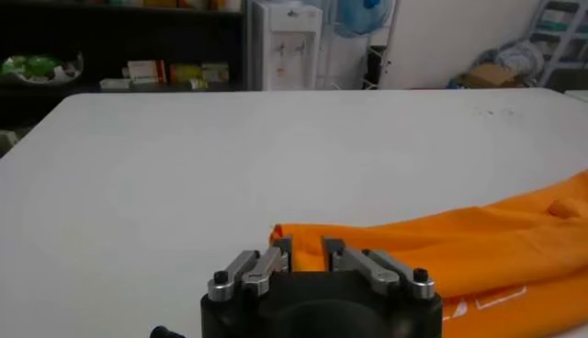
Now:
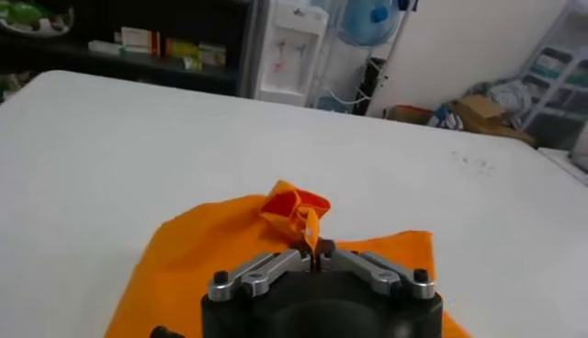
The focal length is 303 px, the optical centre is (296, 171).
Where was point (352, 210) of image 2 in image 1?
[386, 169]
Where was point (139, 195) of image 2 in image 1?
[175, 182]
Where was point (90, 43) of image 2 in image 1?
[101, 82]
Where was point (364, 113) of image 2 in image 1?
hidden
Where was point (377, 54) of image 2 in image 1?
[376, 42]
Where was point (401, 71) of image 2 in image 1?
[402, 54]
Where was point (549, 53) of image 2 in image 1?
[553, 7]
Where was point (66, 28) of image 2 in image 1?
[78, 72]
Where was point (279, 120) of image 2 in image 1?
[295, 104]
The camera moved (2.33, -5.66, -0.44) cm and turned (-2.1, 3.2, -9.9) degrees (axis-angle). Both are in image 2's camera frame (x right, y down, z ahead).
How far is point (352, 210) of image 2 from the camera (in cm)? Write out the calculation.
Match in image 1: (386, 169)
Lens distortion: small
Corrected for the turn = (386, 169) rotated by (2.1, -3.2, 9.9) degrees = (368, 172)
Shift in y = 172 - 210 = -38 px
Pixels from centre = 172 - 171 = 1 px
Depth = (focal length × move down - pixels from centre × move ahead) / shift = (303 × (-5.66) - 1 × (-0.44)) / (-38) = (-1714.98 - (-0.44)) / (-38) = -1714.54 / (-38) = 45.1 cm
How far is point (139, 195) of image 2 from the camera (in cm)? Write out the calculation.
Match in image 1: (175, 182)
Lens distortion: small
Corrected for the turn = (175, 182) rotated by (2.1, -3.2, 9.9) degrees = (156, 148)
Shift in y = 148 - 195 = -47 px
Pixels from centre = 148 - 171 = -23 px
Depth = (focal length × move down - pixels from centre × move ahead) / shift = (303 × (-5.66) - (-23) × (-0.44)) / (-47) = (-1714.98 - 10.12) / (-47) = -1725.1 / (-47) = 36.7 cm
